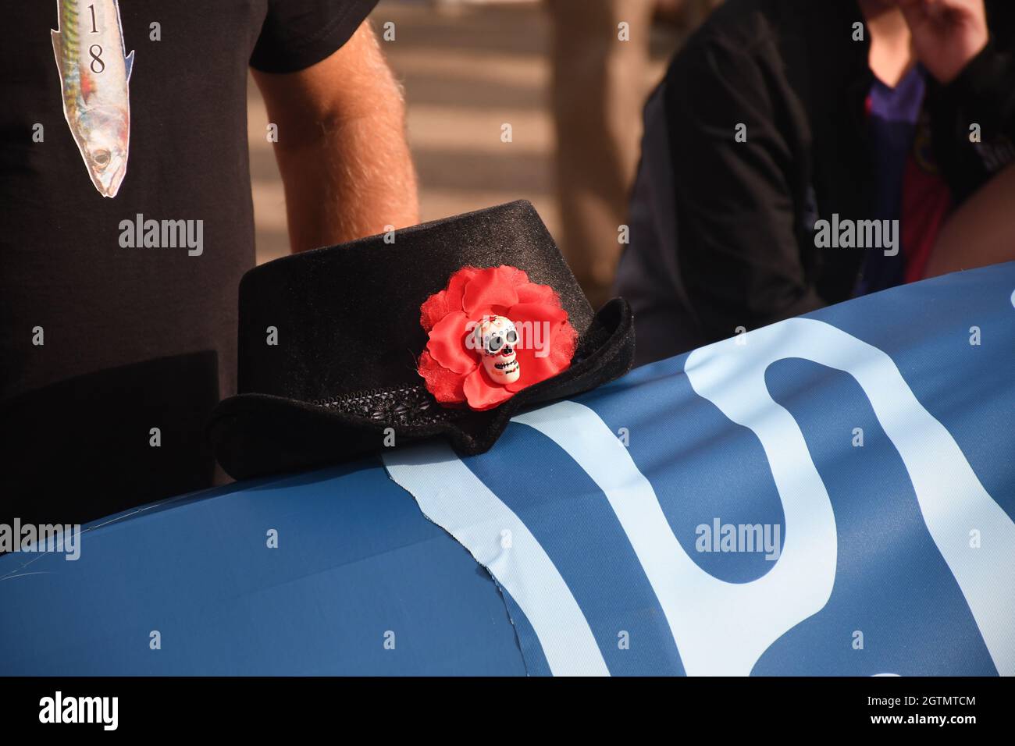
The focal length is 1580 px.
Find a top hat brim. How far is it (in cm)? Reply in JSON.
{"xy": [366, 432], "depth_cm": 107.2}
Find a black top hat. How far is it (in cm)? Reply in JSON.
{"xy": [382, 341], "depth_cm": 110.0}
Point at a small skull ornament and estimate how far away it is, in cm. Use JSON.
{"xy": [498, 348], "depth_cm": 107.7}
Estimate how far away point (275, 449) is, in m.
1.097
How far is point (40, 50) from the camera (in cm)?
125.5
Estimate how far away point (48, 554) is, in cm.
105.2
